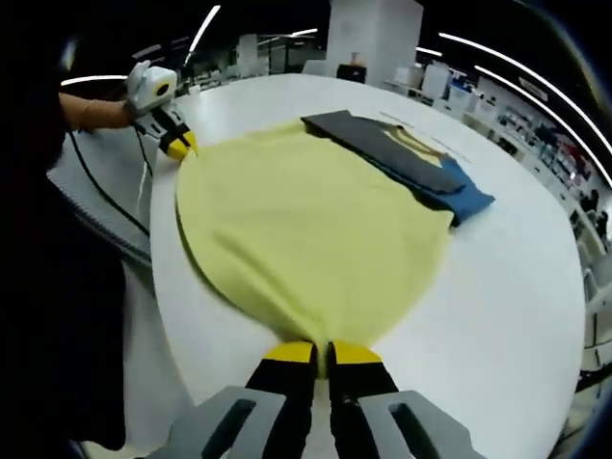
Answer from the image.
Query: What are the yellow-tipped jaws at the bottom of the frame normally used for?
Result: They're used to grip and move objects.
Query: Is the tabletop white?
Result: Yes, the tabletop is white.
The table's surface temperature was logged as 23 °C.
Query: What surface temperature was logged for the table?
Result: The table's surface was logged at 23 °C.
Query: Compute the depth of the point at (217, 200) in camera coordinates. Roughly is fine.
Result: 8 inches.
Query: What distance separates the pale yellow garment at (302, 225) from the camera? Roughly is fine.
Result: 7 inches.
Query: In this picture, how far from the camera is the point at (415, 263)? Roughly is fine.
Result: 6 inches.
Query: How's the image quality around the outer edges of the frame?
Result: Dark, blurry and fisheye-distorted.
